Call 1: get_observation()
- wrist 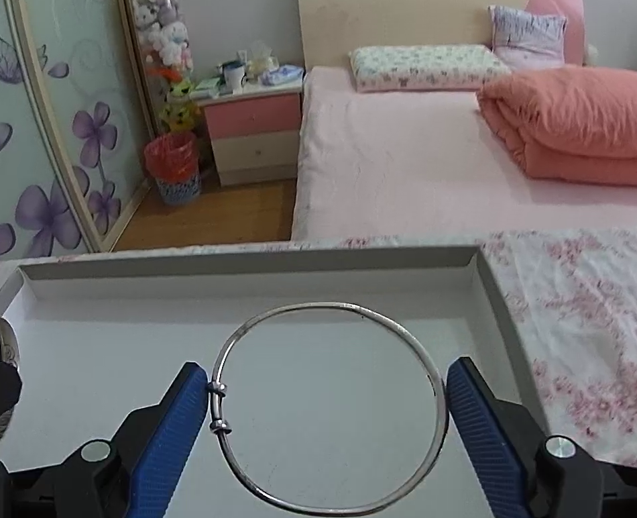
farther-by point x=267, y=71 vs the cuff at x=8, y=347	165.4 cm
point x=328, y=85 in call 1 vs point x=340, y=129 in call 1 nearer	point x=340, y=129 in call 1
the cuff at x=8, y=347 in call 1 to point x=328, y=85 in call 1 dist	168.8 cm
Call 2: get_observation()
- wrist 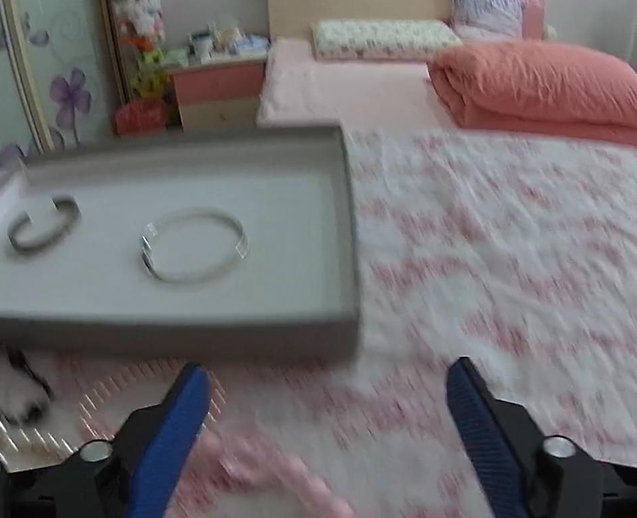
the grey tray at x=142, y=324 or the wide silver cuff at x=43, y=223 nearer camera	the grey tray
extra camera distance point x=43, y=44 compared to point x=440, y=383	106.2 cm
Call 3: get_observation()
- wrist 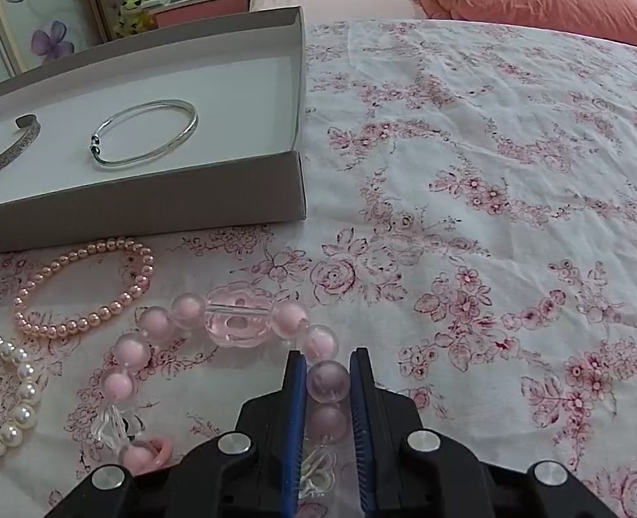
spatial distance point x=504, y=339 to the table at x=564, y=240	6.0 cm
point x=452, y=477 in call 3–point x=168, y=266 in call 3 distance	13.4 cm
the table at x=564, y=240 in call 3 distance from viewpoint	15.4 cm
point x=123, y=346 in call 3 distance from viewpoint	13.5 cm
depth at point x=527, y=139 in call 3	20.0 cm
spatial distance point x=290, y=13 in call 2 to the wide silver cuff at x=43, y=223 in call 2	192.1 cm
